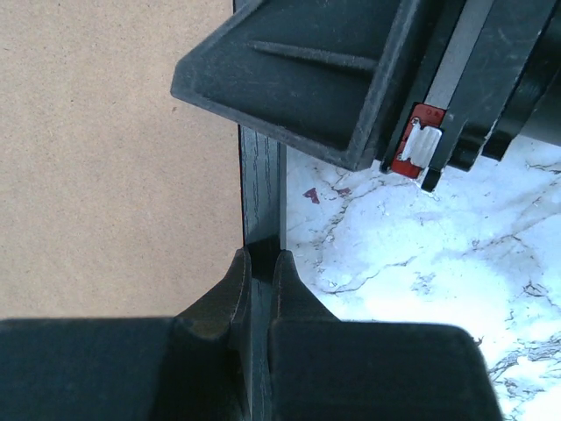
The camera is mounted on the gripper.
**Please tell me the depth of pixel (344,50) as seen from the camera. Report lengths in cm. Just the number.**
8.7

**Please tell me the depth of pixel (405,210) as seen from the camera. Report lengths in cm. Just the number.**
18.3

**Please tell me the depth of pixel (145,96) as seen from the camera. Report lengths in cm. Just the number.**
17.5

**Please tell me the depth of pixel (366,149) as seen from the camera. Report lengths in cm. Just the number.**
8.3

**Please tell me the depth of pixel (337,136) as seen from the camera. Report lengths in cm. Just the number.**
8.9

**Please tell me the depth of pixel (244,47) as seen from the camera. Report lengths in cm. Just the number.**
10.5

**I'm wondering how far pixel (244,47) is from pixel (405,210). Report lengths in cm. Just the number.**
12.0

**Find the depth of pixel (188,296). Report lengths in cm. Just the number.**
21.7

